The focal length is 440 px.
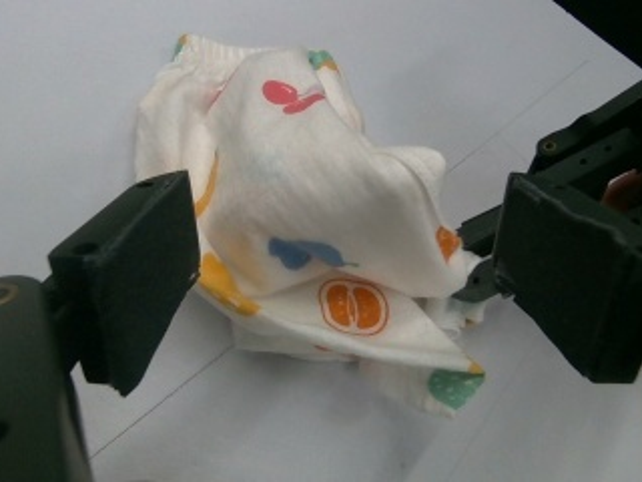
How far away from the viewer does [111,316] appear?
7.3 centimetres

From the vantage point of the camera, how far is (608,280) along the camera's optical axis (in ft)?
0.255

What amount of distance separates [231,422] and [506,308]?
14.4 cm

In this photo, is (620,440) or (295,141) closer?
(295,141)

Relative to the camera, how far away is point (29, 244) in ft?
0.515

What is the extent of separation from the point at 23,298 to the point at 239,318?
77 millimetres

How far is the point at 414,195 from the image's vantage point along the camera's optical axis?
127 millimetres

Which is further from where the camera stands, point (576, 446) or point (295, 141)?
point (576, 446)

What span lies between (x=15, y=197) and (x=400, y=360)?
155mm

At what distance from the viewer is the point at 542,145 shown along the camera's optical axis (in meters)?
0.185

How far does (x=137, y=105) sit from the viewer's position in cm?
20.6

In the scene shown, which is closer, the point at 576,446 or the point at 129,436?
the point at 129,436

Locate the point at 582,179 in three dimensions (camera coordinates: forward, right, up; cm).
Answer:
(17.5, 10.5, 2.5)

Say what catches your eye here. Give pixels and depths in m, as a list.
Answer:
- garment (309, 179): 0.131 m

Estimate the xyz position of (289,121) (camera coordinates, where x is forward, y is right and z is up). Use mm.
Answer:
(148, -11, 41)

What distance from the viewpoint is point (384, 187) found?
126 mm

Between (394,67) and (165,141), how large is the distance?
172mm

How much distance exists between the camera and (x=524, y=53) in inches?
14.17
